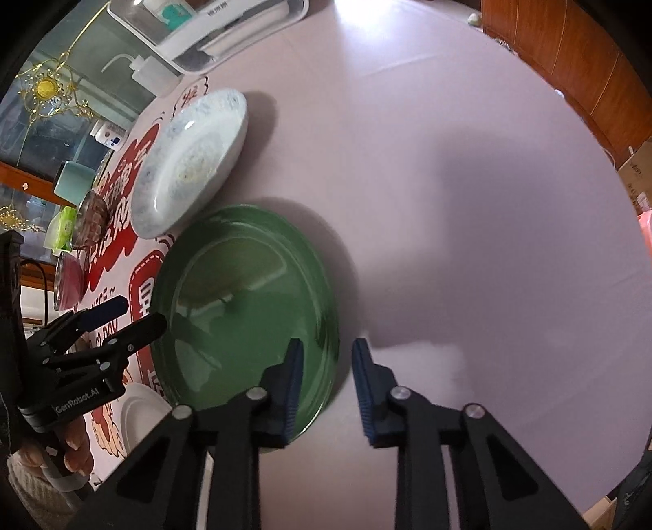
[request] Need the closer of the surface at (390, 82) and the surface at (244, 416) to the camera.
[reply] The surface at (244, 416)
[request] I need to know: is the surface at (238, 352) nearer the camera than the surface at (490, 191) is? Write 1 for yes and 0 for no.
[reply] 0
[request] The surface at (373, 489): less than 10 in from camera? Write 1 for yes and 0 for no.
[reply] 1
